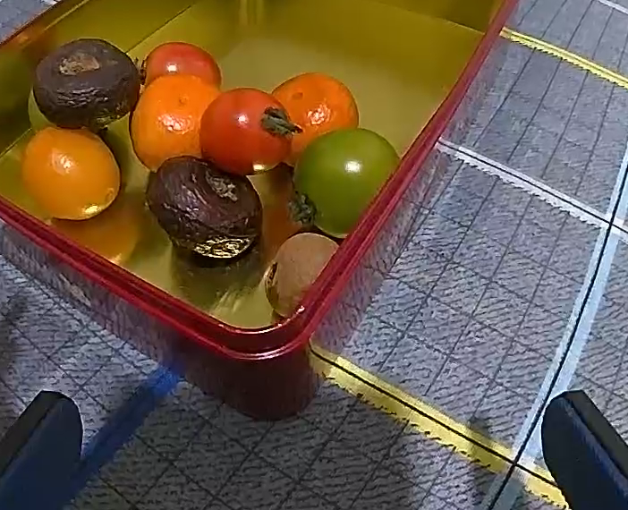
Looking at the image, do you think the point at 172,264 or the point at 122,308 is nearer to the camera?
the point at 122,308

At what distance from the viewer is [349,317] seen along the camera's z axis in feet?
0.515

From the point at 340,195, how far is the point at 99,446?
0.108 m

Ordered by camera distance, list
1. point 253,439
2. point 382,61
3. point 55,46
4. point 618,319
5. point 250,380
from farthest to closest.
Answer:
point 382,61 → point 55,46 → point 618,319 → point 253,439 → point 250,380

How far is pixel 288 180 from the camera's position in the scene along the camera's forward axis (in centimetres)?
20.8

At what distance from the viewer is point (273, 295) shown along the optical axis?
16.3 centimetres

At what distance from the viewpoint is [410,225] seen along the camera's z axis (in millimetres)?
189

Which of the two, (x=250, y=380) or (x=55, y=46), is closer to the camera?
(x=250, y=380)

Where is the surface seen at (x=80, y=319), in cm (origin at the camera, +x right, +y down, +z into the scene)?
(-8.0, 2.3, 17.5)

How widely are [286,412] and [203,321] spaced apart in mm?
48

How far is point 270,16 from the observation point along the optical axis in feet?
0.938

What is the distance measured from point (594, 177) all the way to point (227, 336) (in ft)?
0.582

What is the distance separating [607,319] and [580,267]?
2.4 cm

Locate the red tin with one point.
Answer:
[224, 334]

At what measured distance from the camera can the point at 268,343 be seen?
121mm

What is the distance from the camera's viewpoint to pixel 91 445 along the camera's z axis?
0.149m

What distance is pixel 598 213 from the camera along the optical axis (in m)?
0.203

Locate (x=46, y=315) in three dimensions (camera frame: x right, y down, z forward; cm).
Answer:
(-9.4, 2.2, 17.6)
